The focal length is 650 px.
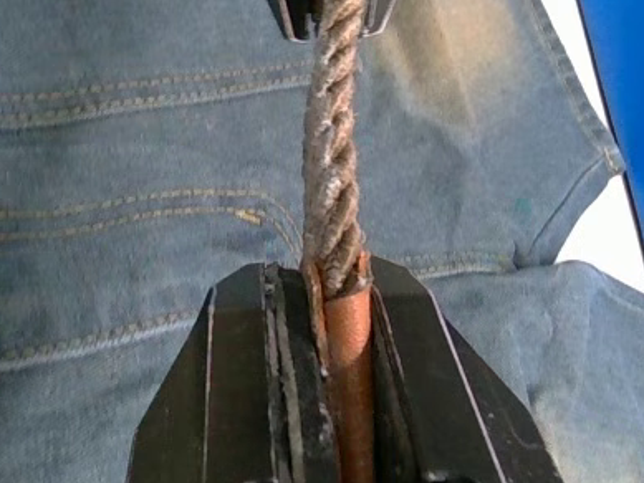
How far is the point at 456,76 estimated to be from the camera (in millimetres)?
345

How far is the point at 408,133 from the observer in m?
0.301

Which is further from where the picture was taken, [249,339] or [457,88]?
[457,88]

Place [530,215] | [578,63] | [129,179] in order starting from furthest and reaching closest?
[578,63], [530,215], [129,179]

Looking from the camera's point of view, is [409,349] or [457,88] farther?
[457,88]

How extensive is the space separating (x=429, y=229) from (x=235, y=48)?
0.114m

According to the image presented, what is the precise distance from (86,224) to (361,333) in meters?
0.133

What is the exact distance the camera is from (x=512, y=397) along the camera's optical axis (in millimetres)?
69

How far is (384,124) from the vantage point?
0.291 m

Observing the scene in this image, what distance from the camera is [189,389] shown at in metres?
0.064

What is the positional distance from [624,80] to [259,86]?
1.024 feet

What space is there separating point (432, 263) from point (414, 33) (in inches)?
4.89

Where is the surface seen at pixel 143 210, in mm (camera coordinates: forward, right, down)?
(195, -55, -9)

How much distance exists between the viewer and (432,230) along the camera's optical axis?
289 mm

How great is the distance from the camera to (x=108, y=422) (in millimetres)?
172

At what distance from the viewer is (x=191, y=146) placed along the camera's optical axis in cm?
21.5

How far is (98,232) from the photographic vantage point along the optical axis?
184 mm

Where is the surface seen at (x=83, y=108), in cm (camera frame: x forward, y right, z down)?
(19.2, -7.3, -4.1)

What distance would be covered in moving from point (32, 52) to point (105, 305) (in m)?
0.078

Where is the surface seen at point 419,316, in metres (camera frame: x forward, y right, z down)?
(0.074, 0.011, 0.008)

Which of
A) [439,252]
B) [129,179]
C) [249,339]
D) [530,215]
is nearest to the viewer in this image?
[249,339]

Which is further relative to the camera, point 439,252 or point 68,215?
point 439,252
